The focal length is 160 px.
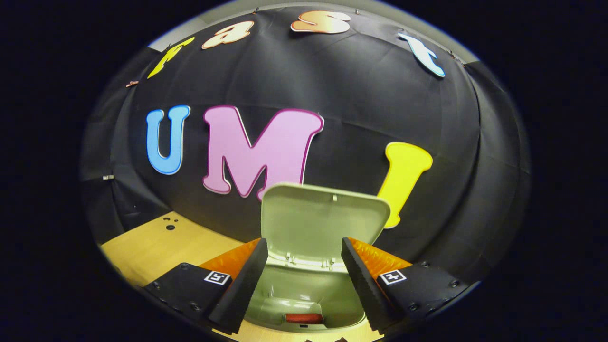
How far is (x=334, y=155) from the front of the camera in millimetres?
361

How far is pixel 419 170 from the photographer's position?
33.9 cm

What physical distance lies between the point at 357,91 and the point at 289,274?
0.519 m

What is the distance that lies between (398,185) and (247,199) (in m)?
0.442

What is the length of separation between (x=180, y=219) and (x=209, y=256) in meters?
0.336

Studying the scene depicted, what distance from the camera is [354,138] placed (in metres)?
0.341

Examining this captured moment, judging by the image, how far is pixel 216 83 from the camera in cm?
31.5

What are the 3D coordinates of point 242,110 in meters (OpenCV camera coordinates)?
(-0.163, -0.192, 0.341)

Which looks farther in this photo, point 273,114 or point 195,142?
point 195,142

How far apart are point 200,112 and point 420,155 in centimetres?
65.5

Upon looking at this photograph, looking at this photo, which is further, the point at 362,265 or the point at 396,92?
the point at 396,92

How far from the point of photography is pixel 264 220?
0.210 metres

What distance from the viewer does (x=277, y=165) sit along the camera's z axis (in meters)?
0.383

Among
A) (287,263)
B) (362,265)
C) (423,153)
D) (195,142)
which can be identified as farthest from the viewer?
(195,142)

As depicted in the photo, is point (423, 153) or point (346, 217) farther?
point (423, 153)

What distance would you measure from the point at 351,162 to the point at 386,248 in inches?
16.27

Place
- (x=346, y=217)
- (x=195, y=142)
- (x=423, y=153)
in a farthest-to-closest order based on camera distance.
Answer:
1. (x=195, y=142)
2. (x=423, y=153)
3. (x=346, y=217)

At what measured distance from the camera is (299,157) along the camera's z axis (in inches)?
14.60

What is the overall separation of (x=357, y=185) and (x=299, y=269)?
26.9cm

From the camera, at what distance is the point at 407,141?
323 millimetres

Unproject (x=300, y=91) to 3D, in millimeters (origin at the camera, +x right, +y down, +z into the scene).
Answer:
(-9, -229, 318)

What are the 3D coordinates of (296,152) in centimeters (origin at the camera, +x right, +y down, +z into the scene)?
(-1.9, -6.3, 36.7)

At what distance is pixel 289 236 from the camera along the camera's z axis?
0.722 ft
